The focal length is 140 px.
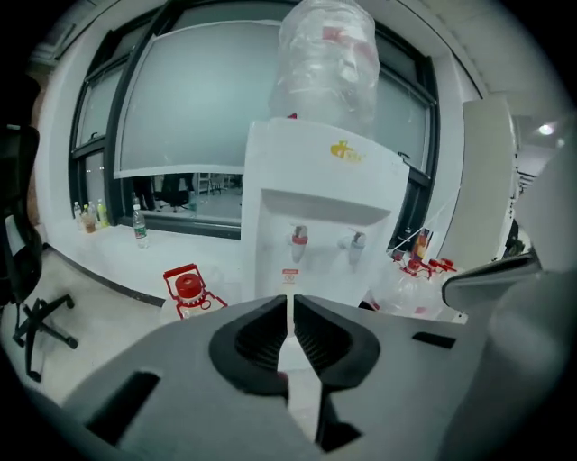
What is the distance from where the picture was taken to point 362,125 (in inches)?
9.45

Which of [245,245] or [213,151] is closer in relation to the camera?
[245,245]

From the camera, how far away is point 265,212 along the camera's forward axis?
0.211 metres

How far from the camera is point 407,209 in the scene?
1.075m

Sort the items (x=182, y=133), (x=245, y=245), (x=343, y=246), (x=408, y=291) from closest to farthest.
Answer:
1. (x=245, y=245)
2. (x=343, y=246)
3. (x=408, y=291)
4. (x=182, y=133)

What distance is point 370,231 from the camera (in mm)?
258

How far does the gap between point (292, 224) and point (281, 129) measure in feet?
0.495

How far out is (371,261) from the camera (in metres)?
0.263

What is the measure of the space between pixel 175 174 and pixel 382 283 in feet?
4.721

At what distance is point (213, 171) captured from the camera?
712 millimetres

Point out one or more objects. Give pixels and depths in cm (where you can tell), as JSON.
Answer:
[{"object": "yellow logo", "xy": [347, 152], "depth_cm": 17.3}, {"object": "small label", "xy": [288, 276], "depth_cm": 28.0}, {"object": "water dispenser", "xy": [317, 194]}]

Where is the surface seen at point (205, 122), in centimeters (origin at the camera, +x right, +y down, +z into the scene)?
(-49.0, -62.8, 59.5)

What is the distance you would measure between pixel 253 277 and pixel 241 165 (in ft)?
2.333

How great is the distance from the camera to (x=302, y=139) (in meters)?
0.162

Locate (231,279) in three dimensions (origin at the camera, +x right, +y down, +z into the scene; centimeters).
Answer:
(-25.1, 21.4, 54.4)

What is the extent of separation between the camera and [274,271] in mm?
271

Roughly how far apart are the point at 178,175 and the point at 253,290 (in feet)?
3.259
